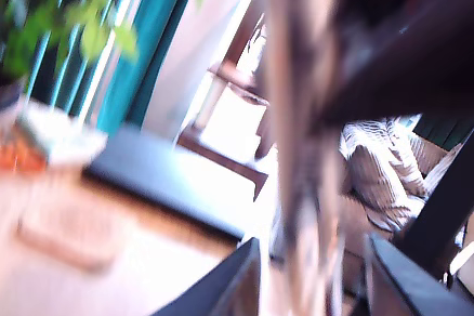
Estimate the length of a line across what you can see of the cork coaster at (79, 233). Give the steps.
True size ≈ 10.2 cm
Edge pixels: (27, 209), (120, 249)
Size in pixels = √((120 − 27)² + (249 − 209)²) = 101 px
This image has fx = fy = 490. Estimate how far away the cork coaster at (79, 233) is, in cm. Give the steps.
Depth = focal length × true size ÷ size in pixels = 490 × 10.2 ÷ 101 = 49.5 cm
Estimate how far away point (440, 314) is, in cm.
8.8
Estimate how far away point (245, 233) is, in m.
0.65
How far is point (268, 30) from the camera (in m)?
0.09
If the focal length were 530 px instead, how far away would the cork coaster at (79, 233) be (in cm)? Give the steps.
Depth = focal length × true size ÷ size in pixels = 530 × 10.2 ÷ 101 = 53.5 cm
